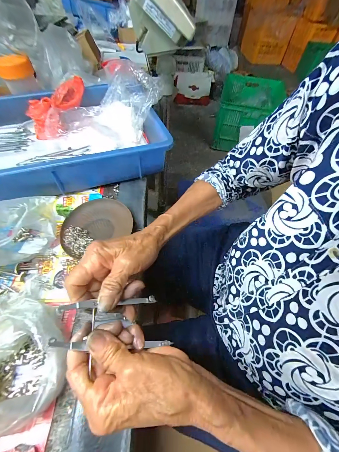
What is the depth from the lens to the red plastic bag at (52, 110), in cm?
46.4
